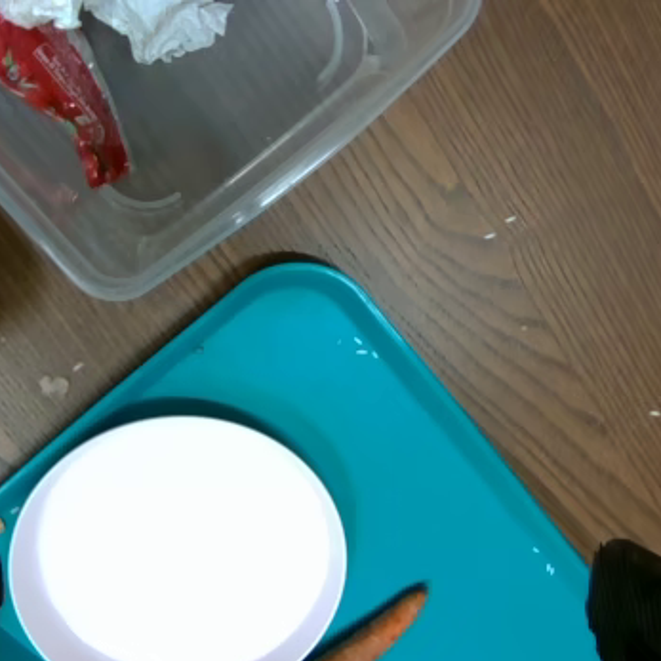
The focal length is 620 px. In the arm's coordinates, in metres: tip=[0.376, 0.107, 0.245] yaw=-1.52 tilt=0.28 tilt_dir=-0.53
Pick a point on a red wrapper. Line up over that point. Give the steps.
Red wrapper: at (31, 58)
Where the gripper would land: (224, 309)
Offset right in the image ~ -0.083 m
Offset up in the image ~ 0.115 m
Image right, in the arm's axes = (cos(yaw), sin(yaw)) = (cos(-1.52), sin(-1.52)) = (0.051, -0.999)
Image up, in the arm's axes = (-sin(yaw), cos(yaw)) = (0.999, 0.051)
Move = offset right * image right + offset up * image up = -0.083 * (0.051, -0.999) + 0.115 * (0.999, 0.051) = (0.111, 0.089) m
Target = tip + move = (0.376, 0.107) + (0.111, 0.089) = (0.487, 0.196) m
Distance to move = sqrt(0.111**2 + 0.089**2) = 0.142 m
Already lined up (within 0.02 m)? 0.142 >= 0.02, so no
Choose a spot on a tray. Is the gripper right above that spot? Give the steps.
Tray: at (292, 362)
Where the gripper would land: (224, 309)
Offset right in the image ~ 0.037 m
Offset up in the image ~ -0.032 m
Image right, in the arm's axes = (cos(yaw), sin(yaw)) = (cos(-1.52), sin(-1.52)) = (0.051, -0.999)
Image up, in the arm's axes = (-sin(yaw), cos(yaw)) = (0.999, 0.051)
Move = offset right * image right + offset up * image up = 0.037 * (0.051, -0.999) + (-0.032) * (0.999, 0.051) = (-0.030, -0.039) m
Target = tip + move = (0.376, 0.107) + (-0.030, -0.039) = (0.346, 0.068) m
Distance to move = sqrt((-0.030)**2 + (-0.039)**2) = 0.049 m
Lined up (within 0.02 m)? 0.049 >= 0.02, so no
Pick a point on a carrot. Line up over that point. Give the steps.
Carrot: at (381, 629)
Where the gripper would land: (224, 309)
Offset right in the image ~ 0.093 m
Offset up in the image ~ -0.201 m
Image right, in the arm's axes = (cos(yaw), sin(yaw)) = (cos(-1.52), sin(-1.52)) = (0.051, -0.999)
Image up, in the arm's axes = (-sin(yaw), cos(yaw)) = (0.999, 0.051)
Move = offset right * image right + offset up * image up = 0.093 * (0.051, -0.999) + (-0.201) * (0.999, 0.051) = (-0.196, -0.103) m
Target = tip + move = (0.376, 0.107) + (-0.196, -0.103) = (0.180, 0.004) m
Distance to move = sqrt((-0.196)**2 + (-0.103)**2) = 0.221 m
Already lined up (within 0.02 m)? 0.221 >= 0.02, so no
